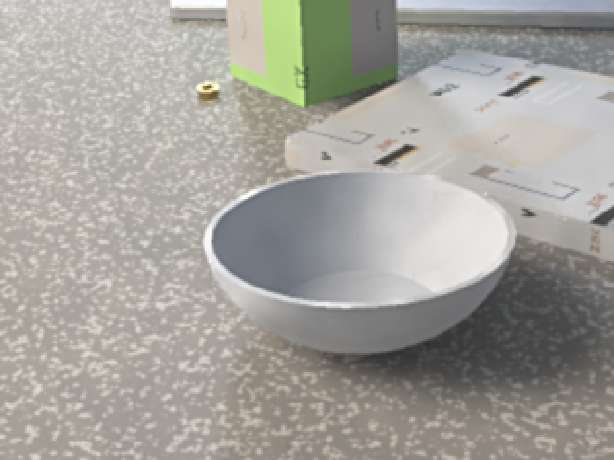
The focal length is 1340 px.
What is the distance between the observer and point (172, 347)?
1.795ft

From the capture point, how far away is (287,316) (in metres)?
0.502

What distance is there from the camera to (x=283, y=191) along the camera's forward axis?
1.944ft

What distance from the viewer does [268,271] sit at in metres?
0.578

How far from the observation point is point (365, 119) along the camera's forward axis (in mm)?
721

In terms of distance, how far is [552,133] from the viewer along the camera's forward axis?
0.692 meters
